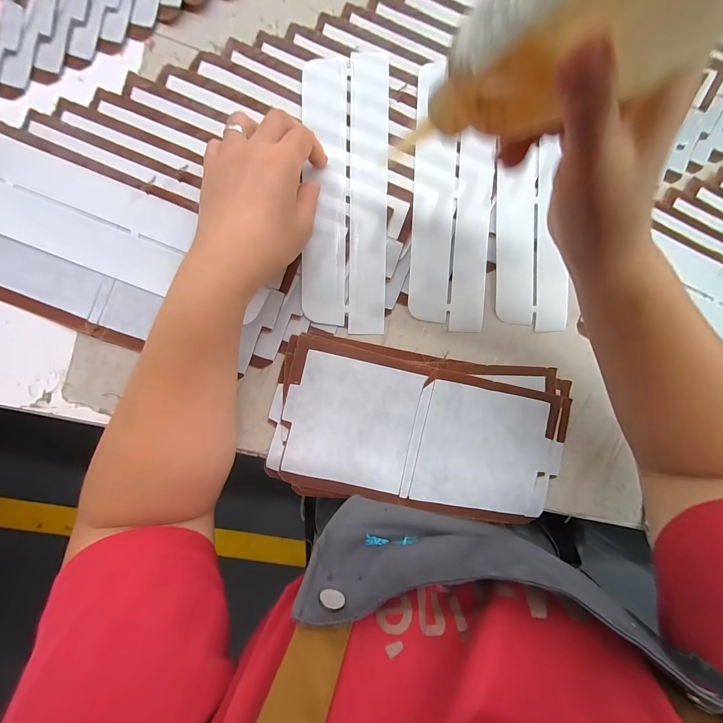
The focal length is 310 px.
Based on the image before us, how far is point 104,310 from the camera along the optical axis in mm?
241

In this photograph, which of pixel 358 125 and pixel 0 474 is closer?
pixel 358 125

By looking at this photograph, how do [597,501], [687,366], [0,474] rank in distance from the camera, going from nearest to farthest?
[687,366] → [597,501] → [0,474]

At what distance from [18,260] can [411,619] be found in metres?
0.362

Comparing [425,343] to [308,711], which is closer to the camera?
[308,711]

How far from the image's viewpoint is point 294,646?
0.503 feet

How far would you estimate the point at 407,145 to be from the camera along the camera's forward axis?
255mm

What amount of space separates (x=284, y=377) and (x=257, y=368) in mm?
23

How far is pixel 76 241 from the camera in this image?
0.231m

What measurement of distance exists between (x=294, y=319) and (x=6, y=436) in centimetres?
158.3

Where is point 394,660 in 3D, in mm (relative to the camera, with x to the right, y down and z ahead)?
(17, 148, 153)

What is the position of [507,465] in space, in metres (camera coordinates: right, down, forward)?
(0.132, 0.093, 0.278)

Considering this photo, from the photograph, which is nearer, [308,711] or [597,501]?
[308,711]

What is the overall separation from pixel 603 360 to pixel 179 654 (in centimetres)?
31.4

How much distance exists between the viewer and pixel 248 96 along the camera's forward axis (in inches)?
9.64

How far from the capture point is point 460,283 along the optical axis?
272 mm

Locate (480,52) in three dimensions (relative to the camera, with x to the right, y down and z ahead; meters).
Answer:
(0.049, -0.127, 0.127)

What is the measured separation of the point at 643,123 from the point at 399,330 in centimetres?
17.9

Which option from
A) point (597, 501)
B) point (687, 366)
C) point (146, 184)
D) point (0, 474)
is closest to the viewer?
point (687, 366)

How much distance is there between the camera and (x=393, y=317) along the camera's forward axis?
269 millimetres

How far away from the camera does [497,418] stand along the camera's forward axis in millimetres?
278

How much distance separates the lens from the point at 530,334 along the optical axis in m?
0.286

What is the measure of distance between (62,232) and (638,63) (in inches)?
13.54
